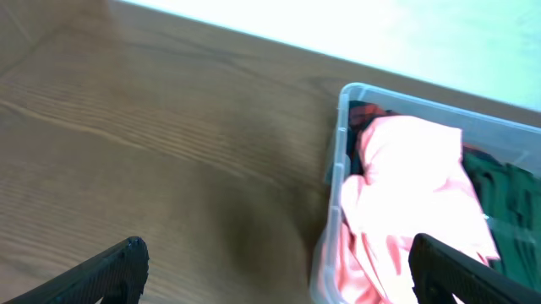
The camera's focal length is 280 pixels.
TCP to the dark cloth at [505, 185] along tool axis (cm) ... 17.6
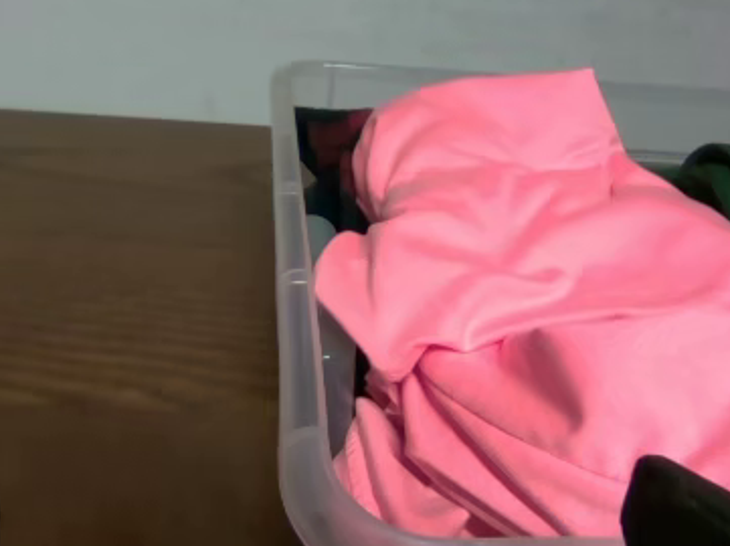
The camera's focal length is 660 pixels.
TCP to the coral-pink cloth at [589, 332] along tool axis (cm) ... 6.2
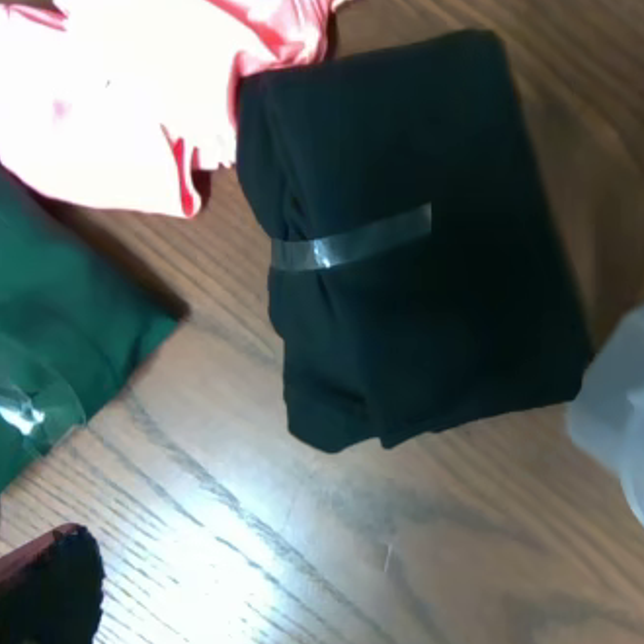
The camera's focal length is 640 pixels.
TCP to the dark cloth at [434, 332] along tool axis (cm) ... 16.9
